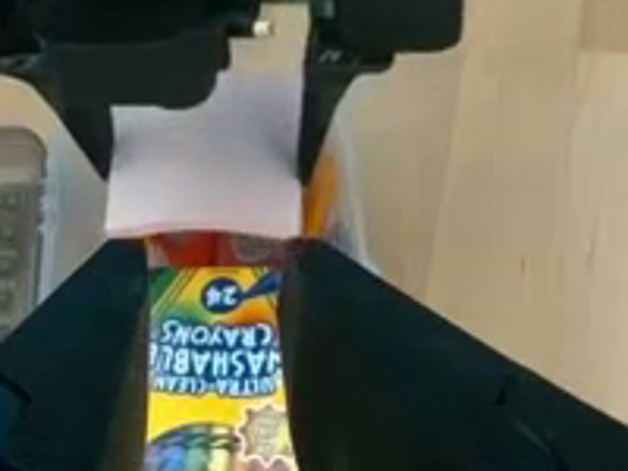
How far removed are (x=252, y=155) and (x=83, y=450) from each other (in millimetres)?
333

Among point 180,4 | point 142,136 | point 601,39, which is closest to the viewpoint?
point 180,4

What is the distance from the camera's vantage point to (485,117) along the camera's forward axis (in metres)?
0.453

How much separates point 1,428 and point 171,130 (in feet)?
1.114

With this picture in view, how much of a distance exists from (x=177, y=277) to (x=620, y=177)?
0.180 m

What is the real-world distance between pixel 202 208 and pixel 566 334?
141 mm

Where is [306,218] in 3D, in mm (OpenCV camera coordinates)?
(-5, -7, 401)

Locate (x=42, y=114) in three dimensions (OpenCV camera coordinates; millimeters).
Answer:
(-136, -60, 493)

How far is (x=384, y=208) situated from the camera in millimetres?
438

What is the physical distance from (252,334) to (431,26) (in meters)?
0.126

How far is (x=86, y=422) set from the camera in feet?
0.222

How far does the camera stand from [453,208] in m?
0.434

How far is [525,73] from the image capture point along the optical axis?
18.13 inches

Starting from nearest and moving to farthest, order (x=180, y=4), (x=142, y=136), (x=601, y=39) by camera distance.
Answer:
(x=180, y=4)
(x=142, y=136)
(x=601, y=39)

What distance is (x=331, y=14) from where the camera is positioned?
327mm

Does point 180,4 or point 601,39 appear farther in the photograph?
point 601,39

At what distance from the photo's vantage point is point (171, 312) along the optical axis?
376 millimetres

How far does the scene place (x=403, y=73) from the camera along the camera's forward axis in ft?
1.544

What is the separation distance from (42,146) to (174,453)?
0.193 meters

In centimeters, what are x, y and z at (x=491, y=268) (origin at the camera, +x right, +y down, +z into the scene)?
(6.6, 1.2, 41.9)

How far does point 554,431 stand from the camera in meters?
0.071

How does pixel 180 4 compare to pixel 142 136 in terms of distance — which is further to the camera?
pixel 142 136
